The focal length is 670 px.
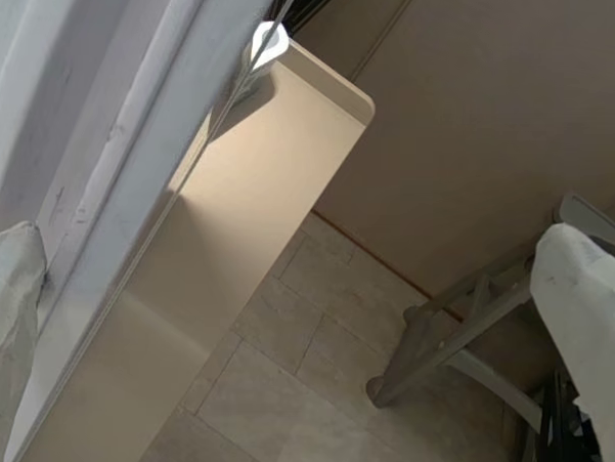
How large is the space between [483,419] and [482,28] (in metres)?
1.143

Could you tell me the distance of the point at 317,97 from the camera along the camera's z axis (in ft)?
2.840

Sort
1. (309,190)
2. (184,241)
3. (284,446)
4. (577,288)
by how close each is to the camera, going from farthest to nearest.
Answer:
(284,446), (309,190), (184,241), (577,288)

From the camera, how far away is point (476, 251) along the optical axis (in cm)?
207.9

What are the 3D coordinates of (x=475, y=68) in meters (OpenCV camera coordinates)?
(0.423, -0.417, 1.817)

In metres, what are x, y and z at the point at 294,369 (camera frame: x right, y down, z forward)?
(-0.040, 0.357, 1.711)

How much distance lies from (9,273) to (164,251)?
0.391 metres

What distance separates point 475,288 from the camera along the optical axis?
198.0cm

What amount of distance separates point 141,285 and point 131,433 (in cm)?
12.2

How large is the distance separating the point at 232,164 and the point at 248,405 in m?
1.014

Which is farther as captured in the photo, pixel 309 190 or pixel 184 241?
pixel 309 190

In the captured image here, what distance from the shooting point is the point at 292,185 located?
67.8 centimetres

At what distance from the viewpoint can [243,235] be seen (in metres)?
0.572

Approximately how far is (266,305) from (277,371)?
0.638ft

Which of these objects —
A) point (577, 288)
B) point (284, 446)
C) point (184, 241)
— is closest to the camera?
point (577, 288)

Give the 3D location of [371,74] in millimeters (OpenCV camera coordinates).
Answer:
(166, -425, 1894)

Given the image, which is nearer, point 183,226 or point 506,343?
point 183,226

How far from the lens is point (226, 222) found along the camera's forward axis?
571mm

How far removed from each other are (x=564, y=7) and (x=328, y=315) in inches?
38.26

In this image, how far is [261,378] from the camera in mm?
1622

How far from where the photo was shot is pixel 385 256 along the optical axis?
7.145 ft

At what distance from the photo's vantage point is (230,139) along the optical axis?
0.675 metres
